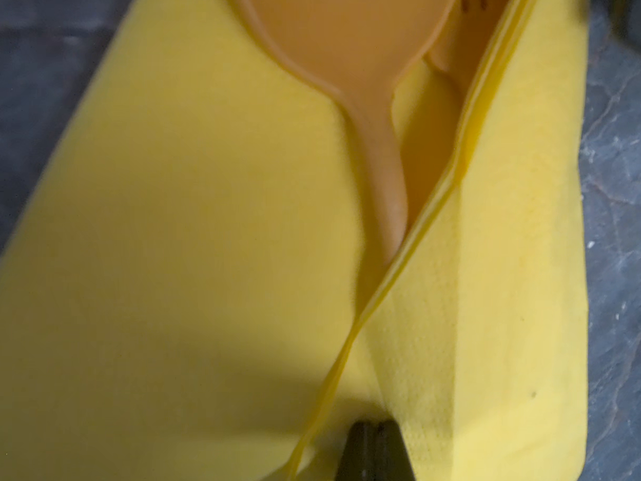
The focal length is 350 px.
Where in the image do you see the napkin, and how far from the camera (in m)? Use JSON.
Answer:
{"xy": [166, 320], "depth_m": 0.071}

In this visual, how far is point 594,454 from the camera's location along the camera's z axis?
140 millimetres

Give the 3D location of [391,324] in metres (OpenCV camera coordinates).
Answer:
(0.017, 0.018, 0.081)

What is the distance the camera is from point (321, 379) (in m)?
0.083

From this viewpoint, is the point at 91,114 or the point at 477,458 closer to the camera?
the point at 91,114

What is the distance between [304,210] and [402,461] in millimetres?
55

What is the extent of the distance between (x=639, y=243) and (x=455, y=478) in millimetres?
99

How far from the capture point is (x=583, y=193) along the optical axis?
0.097m

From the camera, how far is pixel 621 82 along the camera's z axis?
8.9cm

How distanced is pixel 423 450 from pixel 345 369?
34 mm

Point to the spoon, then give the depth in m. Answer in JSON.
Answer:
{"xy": [341, 13], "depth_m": 0.060}

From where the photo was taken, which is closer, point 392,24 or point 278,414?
point 392,24

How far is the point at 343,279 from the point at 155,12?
0.054 m

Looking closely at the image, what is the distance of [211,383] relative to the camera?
0.253 feet

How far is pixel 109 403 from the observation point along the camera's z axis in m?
0.073

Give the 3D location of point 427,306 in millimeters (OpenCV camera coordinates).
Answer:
(26, 14, 80)

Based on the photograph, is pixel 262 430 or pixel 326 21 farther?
pixel 262 430

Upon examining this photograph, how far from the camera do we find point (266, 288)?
0.074 meters

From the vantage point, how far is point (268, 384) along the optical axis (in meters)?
0.081
